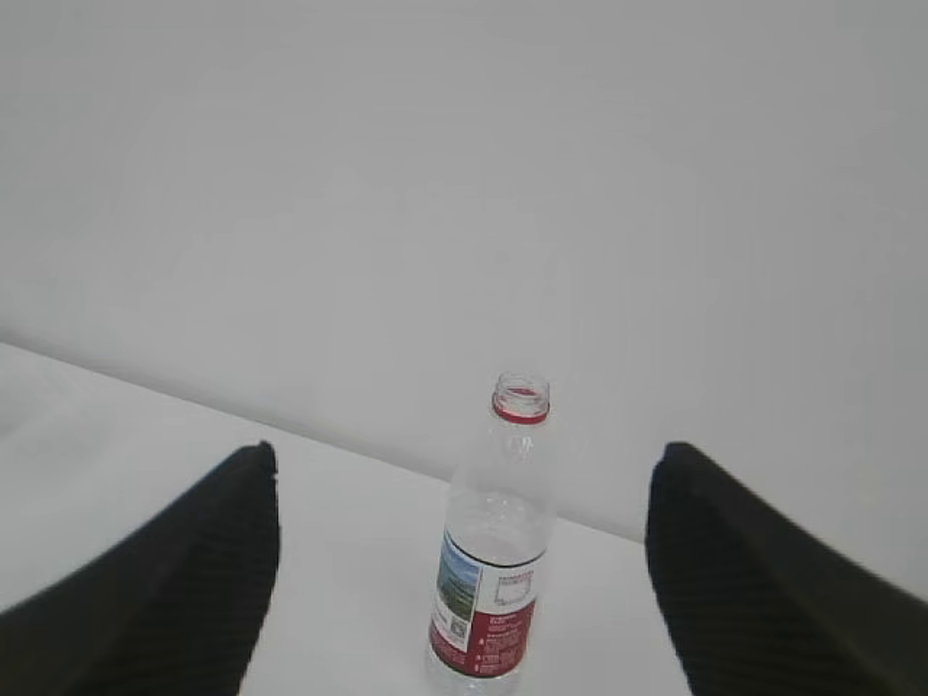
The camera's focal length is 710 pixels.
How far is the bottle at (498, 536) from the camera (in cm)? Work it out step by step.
Real size ≈ 6.0 cm
Endpoints: (444, 528), (549, 544)
Size in pixels = √((549 − 444)² + (544 − 528)²) = 106 px
Distance = focal length × real size / size in pixels = 710 × 6.0 / 106 = 40.2 cm
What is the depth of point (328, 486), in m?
0.611
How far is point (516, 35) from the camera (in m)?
0.495
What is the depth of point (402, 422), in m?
0.651
